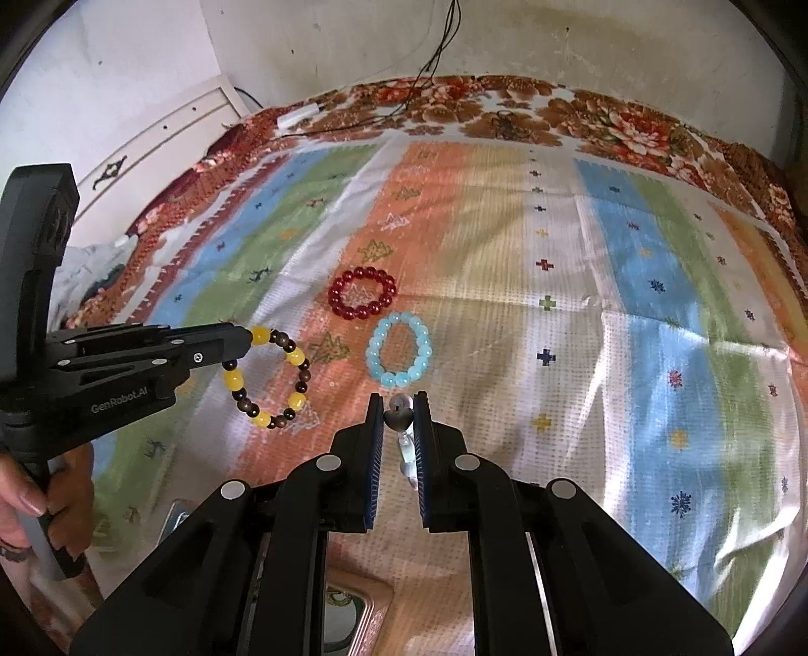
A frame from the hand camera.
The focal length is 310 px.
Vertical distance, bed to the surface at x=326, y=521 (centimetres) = 14.7
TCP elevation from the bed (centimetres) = 9.8
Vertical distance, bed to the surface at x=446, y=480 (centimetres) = 13.9
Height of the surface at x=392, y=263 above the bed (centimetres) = 0.0
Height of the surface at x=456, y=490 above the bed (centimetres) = 13.9
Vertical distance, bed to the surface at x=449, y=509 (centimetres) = 14.3
